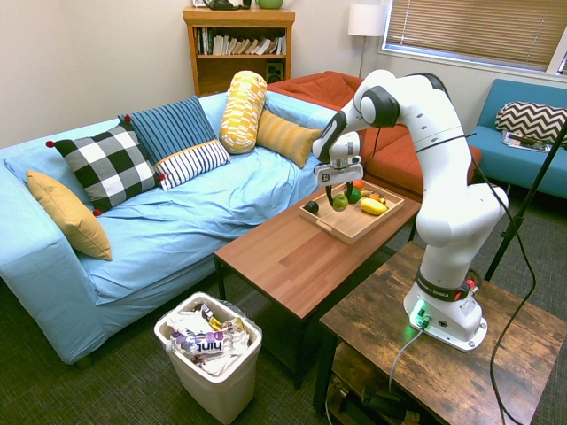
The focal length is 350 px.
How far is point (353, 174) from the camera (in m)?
1.427
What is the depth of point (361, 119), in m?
1.055
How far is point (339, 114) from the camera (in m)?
1.097
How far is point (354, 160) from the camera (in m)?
1.387
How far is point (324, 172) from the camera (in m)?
1.391
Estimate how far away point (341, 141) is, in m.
1.239
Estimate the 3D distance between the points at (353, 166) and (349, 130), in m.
0.312
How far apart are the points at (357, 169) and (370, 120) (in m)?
0.387
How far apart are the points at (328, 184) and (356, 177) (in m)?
0.122
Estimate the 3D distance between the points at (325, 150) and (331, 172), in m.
0.200
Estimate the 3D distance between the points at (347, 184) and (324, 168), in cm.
13.3
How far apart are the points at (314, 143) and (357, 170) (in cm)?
25.8
